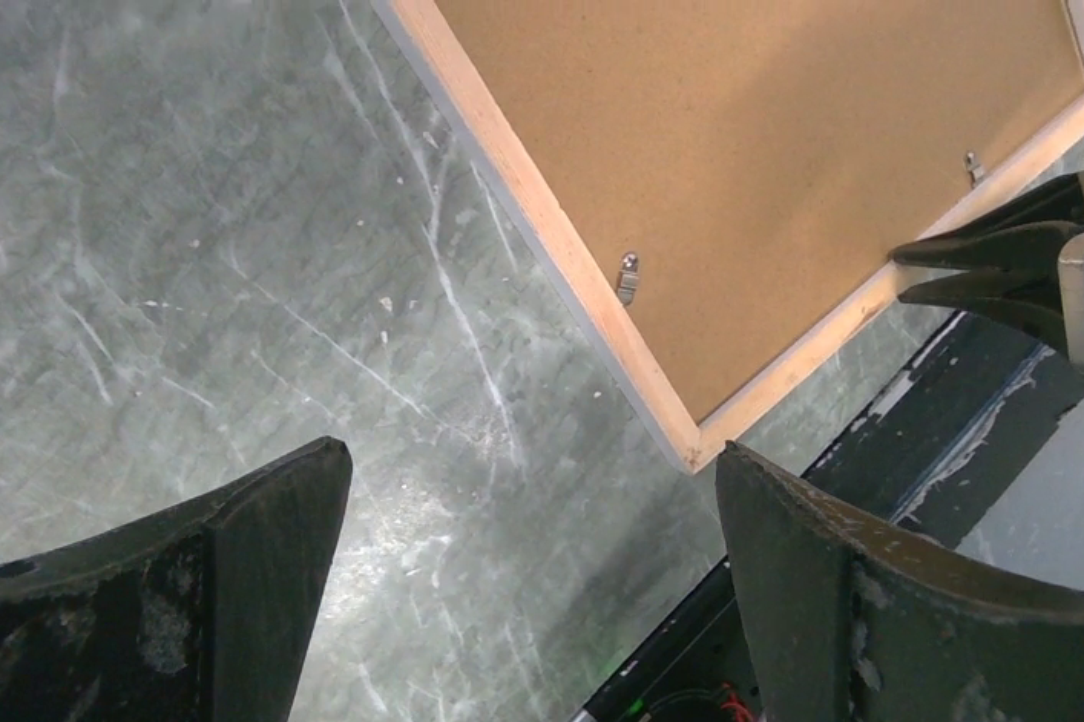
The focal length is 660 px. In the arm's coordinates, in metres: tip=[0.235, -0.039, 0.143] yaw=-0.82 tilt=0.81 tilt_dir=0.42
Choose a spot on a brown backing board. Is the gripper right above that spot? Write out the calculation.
Brown backing board: pixel (750, 131)
Spot straight below the gripper: (436, 370)
Gap right in the image ~ 0.140 m
Gap up in the image ~ 0.106 m
Image right, in the arm's axes = (cos(yaw), sin(yaw)) = (cos(-0.82), sin(-0.82)) = (0.682, -0.731)
Image up, in the arm's axes = (-sin(yaw), cos(yaw)) = (0.731, 0.682)
Move = gap right * image right + gap up * image up = 0.140 * (0.682, -0.731) + 0.106 * (0.731, 0.682) = (0.173, -0.030) m
New position = tip + move = (0.235, -0.039) + (0.173, -0.030) = (0.408, -0.069) m
Length of the move = sqrt(0.173**2 + (-0.030)**2) = 0.176 m
Lined up (within 0.02 m)? 0.176 >= 0.02, so no
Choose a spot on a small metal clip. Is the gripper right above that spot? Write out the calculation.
Small metal clip: pixel (627, 279)
Spot straight below the gripper: (436, 370)
Gap right in the image ~ 0.081 m
Gap up in the image ~ 0.038 m
Image right, in the arm's axes = (cos(yaw), sin(yaw)) = (cos(-0.82), sin(-0.82)) = (0.682, -0.731)
Image up, in the arm's axes = (-sin(yaw), cos(yaw)) = (0.731, 0.682)
Move = gap right * image right + gap up * image up = 0.081 * (0.682, -0.731) + 0.038 * (0.731, 0.682) = (0.083, -0.033) m
New position = tip + move = (0.235, -0.039) + (0.083, -0.033) = (0.318, -0.072) m
Length of the move = sqrt(0.083**2 + (-0.033)**2) = 0.089 m
Lined up (within 0.02 m)? 0.089 >= 0.02, so no
